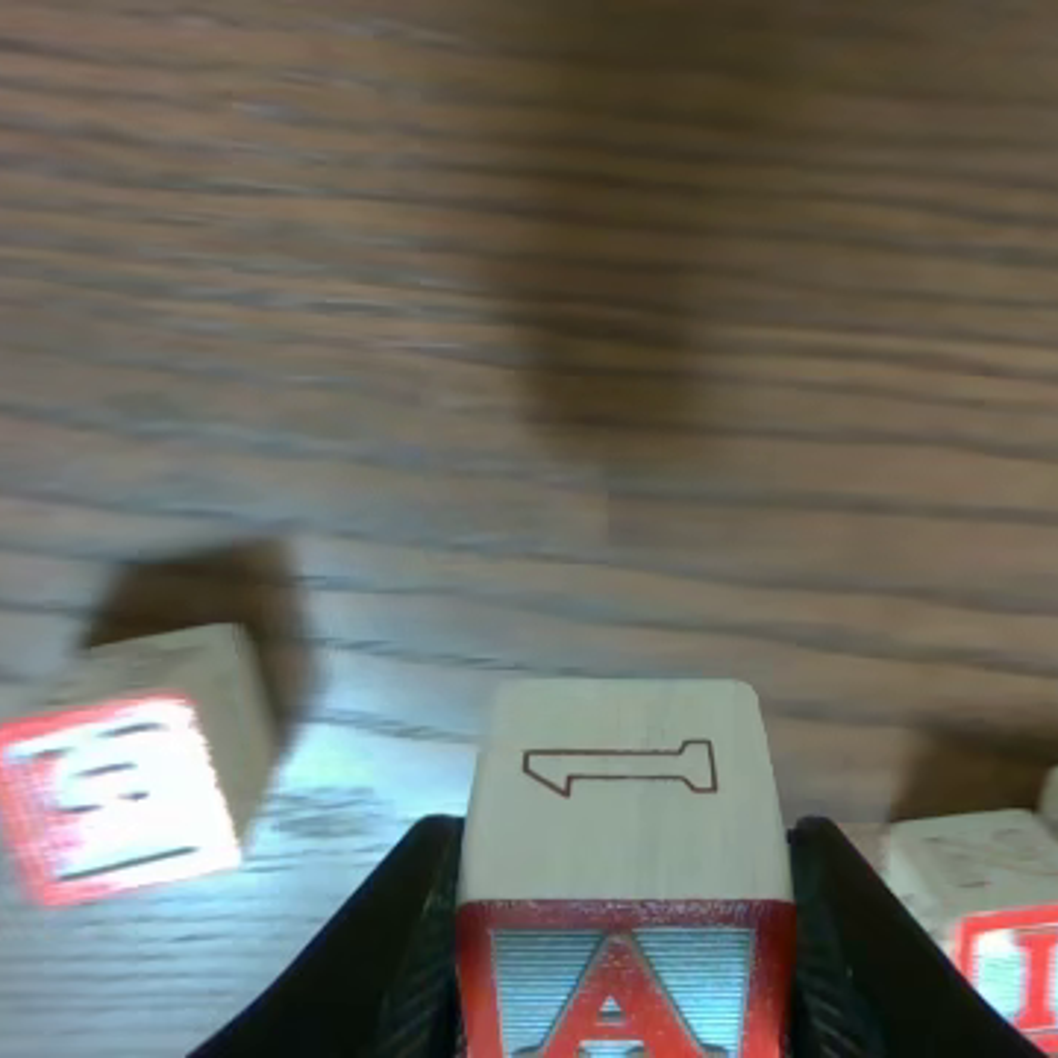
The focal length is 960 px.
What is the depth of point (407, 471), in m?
0.161
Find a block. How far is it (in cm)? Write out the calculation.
Location: (624, 865)
Edges: (462, 868), (789, 868)
Apparent span = 789 - 462 = 327 px
Actual span ~ 2.8 cm
Distance = focal length * actual span / apparent span = 960 * 2.8 / 327 = 8.2 cm
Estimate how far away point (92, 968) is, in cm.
17.5
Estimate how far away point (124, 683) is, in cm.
14.0
